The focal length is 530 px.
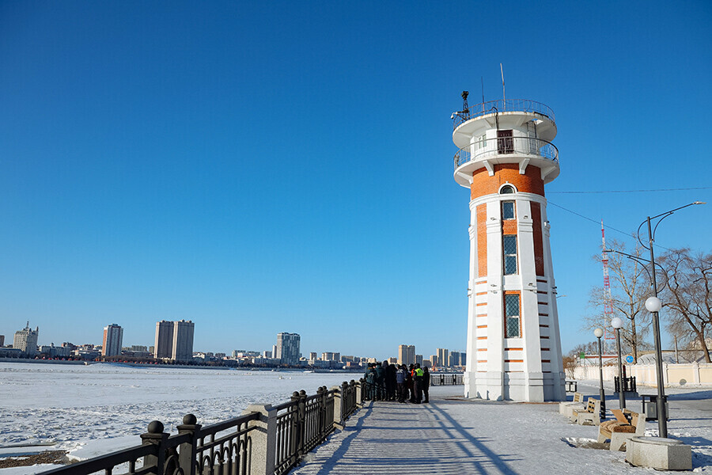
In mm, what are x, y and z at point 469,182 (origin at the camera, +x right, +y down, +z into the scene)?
(6355, -3078, 29469)

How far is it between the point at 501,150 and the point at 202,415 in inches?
731

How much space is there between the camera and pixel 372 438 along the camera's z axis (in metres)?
11.9

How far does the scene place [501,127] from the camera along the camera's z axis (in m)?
27.4

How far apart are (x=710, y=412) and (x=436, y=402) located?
10574mm

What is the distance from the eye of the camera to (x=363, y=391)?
22.5m

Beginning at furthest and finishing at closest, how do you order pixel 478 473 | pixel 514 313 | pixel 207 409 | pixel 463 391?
pixel 463 391, pixel 514 313, pixel 207 409, pixel 478 473

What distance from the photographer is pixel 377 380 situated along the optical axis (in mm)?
24078

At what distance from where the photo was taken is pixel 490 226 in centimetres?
2650

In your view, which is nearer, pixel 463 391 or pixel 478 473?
pixel 478 473

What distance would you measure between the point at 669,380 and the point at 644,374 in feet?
6.95

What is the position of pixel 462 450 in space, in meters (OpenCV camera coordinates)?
(2.09, 4.19, 10.35)

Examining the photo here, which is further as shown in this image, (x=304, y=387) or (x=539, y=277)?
(x=304, y=387)

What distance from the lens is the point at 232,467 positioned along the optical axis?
6105 mm

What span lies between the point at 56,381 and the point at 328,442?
3932 cm

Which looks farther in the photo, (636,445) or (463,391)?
(463,391)

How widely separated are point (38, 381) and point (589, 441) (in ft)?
145

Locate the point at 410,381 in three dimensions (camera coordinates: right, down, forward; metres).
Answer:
(2.50, 6.54, 23.97)

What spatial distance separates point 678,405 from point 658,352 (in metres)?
15.3

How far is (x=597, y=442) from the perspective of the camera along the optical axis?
11.6 m

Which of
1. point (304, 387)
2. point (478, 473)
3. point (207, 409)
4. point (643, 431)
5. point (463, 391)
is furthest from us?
point (304, 387)

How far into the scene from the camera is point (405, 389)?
23.8 m

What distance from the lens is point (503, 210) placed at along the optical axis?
87.6 feet
